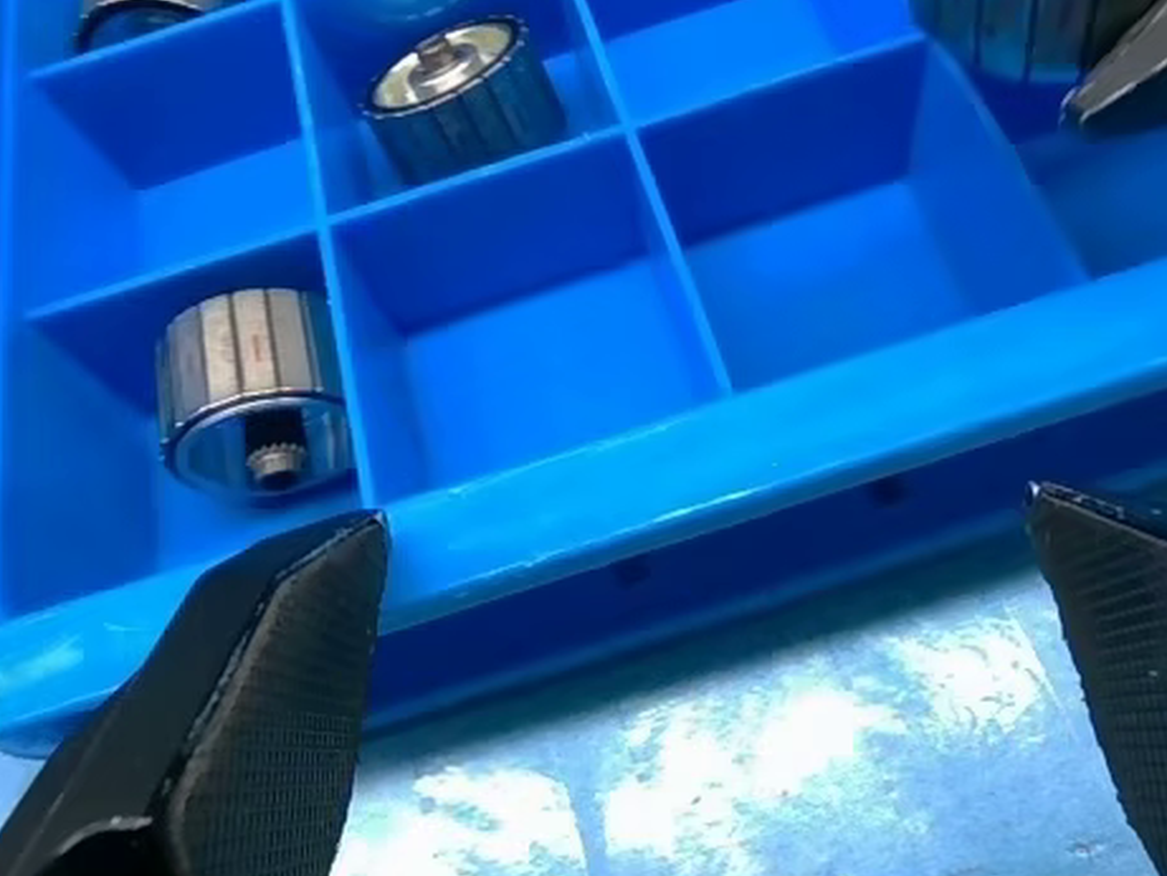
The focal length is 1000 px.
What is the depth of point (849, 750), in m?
0.147
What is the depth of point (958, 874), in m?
0.138
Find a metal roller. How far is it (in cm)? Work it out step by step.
Position in the image: (246, 368)
Edge pixels: (235, 291), (263, 500)
Size in pixels = √((263 - 235)² + (500 - 291)²) = 211 px
True size ≈ 3.3 cm
Depth = focal length × true size / size in pixels = 1000 × 3.3 / 211 = 15.6 cm
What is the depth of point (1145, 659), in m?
0.083
